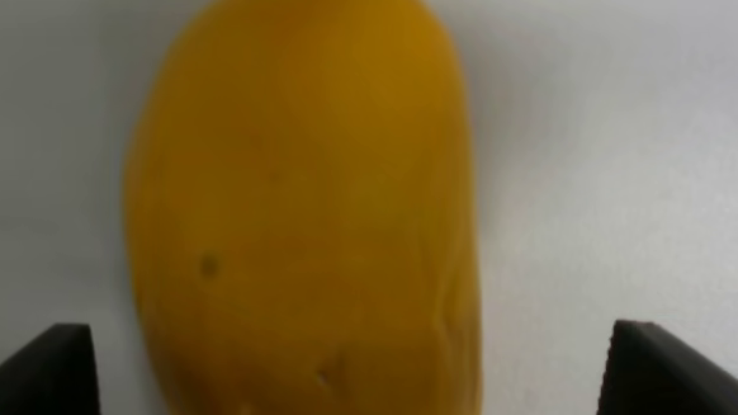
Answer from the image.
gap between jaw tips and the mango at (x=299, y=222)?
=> 28 millimeters
